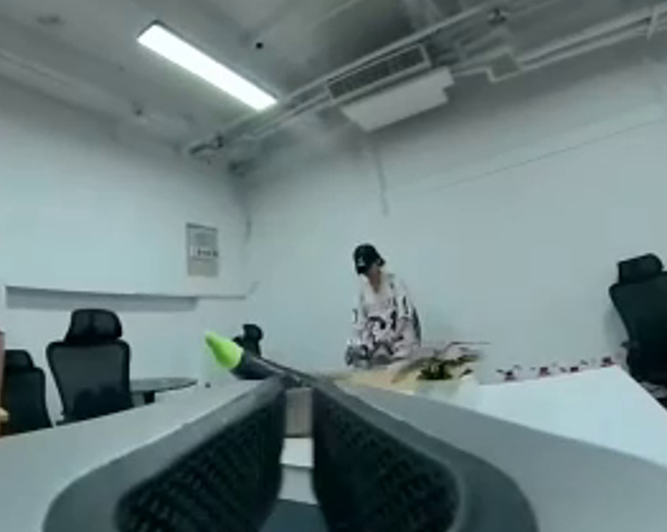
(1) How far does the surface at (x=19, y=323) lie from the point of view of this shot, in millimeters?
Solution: approximately 2460 millimeters
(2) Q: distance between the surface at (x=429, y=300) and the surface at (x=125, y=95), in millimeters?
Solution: approximately 3379 millimeters
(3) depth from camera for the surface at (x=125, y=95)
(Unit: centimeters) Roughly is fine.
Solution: approximately 291 centimeters
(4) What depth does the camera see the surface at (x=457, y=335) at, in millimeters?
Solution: approximately 3429 millimeters
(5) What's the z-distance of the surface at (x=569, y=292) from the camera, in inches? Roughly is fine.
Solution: approximately 116 inches
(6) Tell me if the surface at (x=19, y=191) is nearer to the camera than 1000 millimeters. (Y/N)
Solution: N
